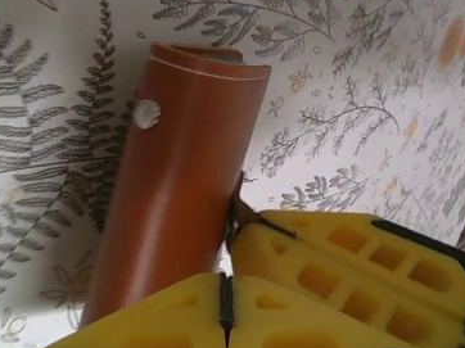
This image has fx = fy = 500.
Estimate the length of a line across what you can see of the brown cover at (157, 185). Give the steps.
Actual span ~ 3.3 cm
Endpoints: (119, 175), (228, 205)
Apparent span = sqrt((228 - 119)**2 + (205 - 175)**2) = 113 px
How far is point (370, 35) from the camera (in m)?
0.259
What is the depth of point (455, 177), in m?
0.526
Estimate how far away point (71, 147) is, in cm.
14.3
